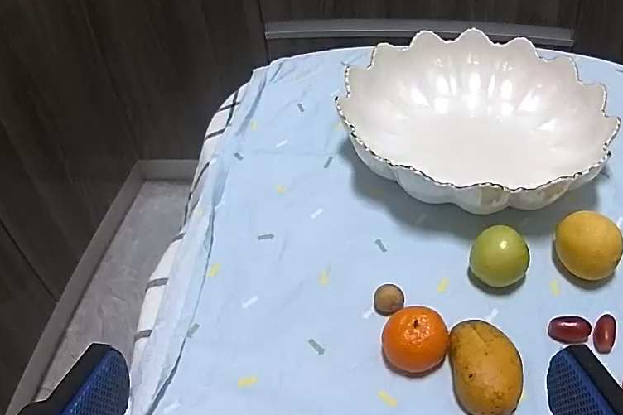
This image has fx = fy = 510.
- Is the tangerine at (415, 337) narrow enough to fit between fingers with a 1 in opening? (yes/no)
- No
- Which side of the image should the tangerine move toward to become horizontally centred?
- Left
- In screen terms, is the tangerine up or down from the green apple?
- Down
